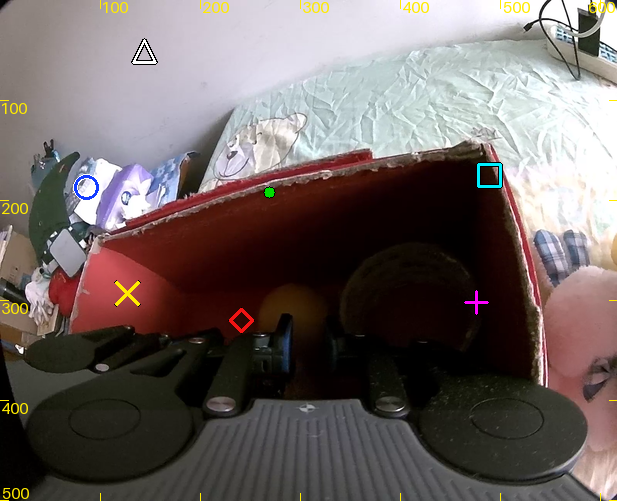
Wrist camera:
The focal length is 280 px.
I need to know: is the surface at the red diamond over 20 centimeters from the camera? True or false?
true

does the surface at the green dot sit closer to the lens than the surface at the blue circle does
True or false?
true

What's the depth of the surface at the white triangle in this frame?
The surface at the white triangle sits about 34.6 centimeters away.

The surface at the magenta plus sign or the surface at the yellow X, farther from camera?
The surface at the yellow X is deeper.

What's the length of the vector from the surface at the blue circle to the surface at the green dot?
Around 50.8 centimeters.

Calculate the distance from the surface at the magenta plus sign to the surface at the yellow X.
It's about 27.8 centimeters.

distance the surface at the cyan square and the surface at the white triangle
The distance is about 53.1 centimeters.

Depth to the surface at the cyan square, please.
It's 8.5 centimeters away.

